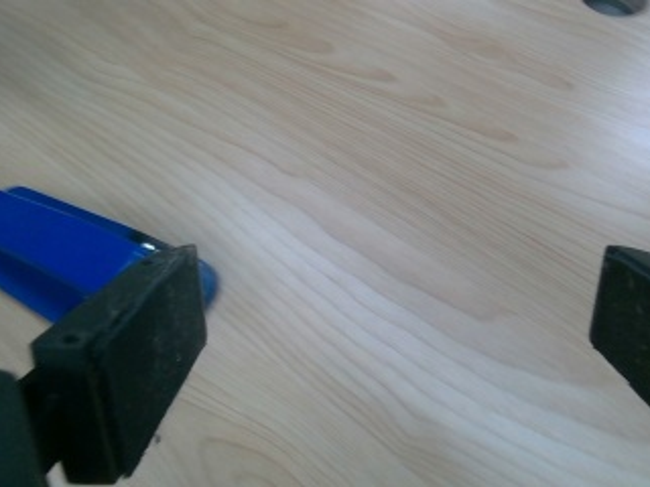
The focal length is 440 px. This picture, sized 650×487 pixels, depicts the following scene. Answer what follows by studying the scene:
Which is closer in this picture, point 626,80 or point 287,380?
point 287,380

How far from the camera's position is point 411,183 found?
24.0 centimetres

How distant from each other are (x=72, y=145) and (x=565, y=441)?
304 mm

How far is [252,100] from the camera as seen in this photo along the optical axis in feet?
0.919

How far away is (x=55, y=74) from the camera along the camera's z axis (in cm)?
30.8

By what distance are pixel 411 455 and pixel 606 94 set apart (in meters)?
0.240

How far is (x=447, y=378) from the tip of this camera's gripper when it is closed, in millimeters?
103

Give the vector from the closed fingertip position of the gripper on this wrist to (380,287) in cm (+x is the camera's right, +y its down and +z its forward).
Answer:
(0.9, 1.5, 10.3)

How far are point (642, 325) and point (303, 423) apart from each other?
14.6 centimetres

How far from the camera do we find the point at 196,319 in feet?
0.298

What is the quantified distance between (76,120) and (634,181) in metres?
0.330

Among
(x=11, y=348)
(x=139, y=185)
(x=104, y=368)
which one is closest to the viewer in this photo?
(x=104, y=368)

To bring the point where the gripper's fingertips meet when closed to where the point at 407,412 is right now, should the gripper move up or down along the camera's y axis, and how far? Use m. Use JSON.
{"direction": "down", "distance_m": 0.066}

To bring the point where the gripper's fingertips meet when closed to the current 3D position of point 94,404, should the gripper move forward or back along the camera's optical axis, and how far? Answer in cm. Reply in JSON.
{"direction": "back", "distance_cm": 4.9}

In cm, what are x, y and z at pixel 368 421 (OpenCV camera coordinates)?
(1.9, 7.6, 18.7)

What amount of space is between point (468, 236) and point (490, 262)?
0.018 m

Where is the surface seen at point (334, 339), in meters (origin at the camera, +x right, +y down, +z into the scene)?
(0.005, 0.045, 0.205)

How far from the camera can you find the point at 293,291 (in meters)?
0.218

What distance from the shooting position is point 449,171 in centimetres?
24.2

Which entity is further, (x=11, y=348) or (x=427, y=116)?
(x=427, y=116)

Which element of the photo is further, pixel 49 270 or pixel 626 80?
pixel 626 80

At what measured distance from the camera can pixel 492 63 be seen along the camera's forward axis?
10.92 inches

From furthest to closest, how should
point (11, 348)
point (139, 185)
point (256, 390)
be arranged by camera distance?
point (139, 185)
point (11, 348)
point (256, 390)

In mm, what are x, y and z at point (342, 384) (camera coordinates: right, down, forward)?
(8, 62, 195)

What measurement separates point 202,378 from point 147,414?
5.37 inches

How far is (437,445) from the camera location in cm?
17.9

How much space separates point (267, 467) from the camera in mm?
183
